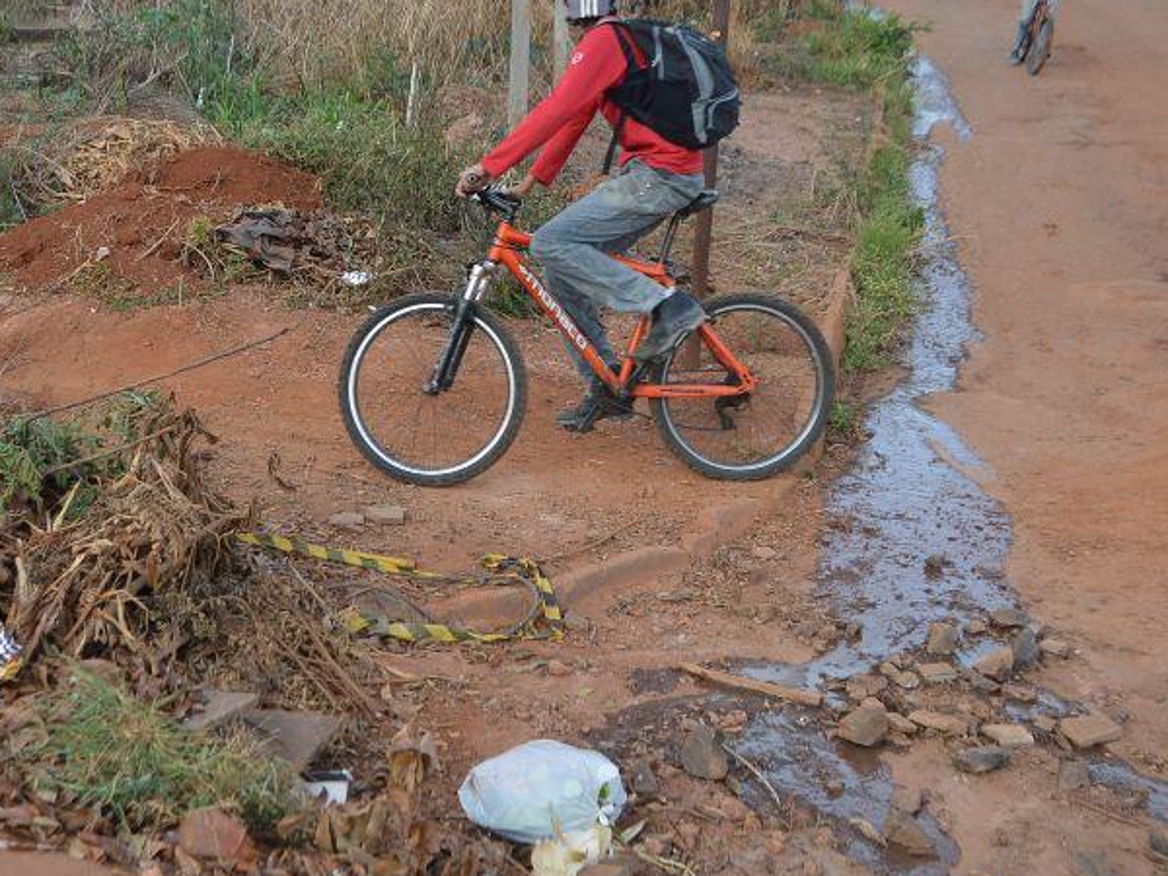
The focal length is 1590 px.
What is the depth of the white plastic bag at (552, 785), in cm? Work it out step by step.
Opposite edges: (461, 809), (620, 772)
Actual span ≈ 38.4 cm
Apparent span = √((620 − 461)² + (809 − 772)²) = 163 px
Distance = focal length × actual span / apparent span = 1590 × 38.4 / 163 = 374.6 cm
